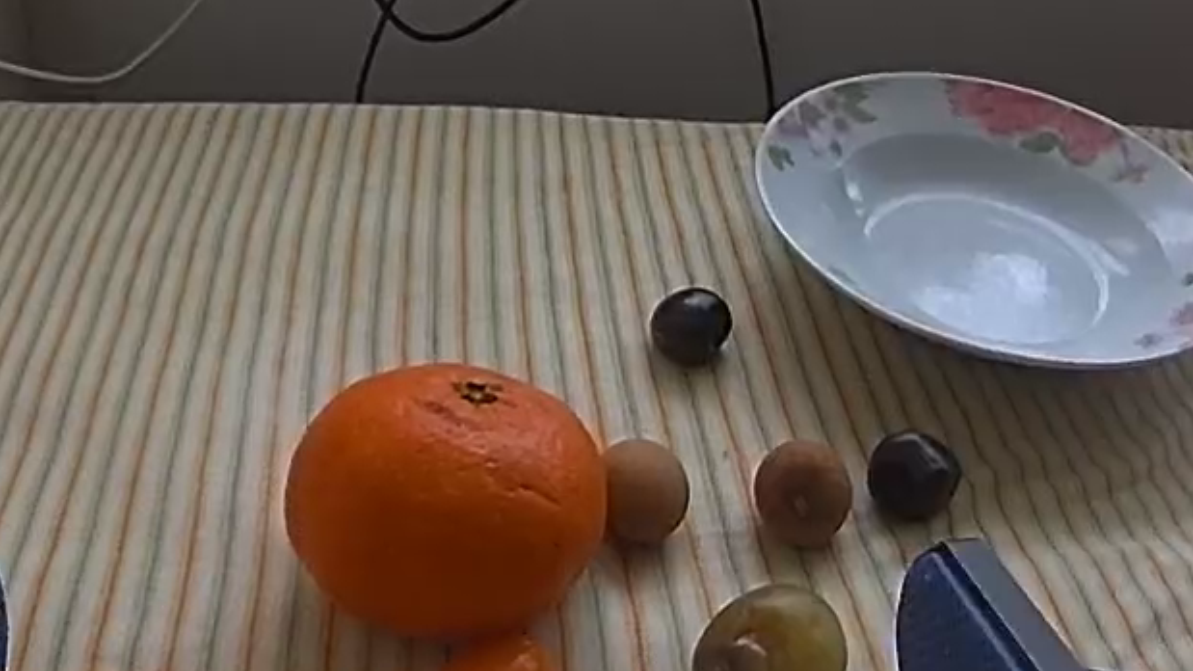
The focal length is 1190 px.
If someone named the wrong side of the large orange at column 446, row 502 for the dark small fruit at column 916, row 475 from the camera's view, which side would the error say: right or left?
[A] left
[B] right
[A] left

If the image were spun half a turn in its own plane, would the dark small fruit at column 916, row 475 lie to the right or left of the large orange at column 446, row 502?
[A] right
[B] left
[B] left

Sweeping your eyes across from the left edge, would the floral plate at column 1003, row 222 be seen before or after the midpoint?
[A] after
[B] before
[A] after

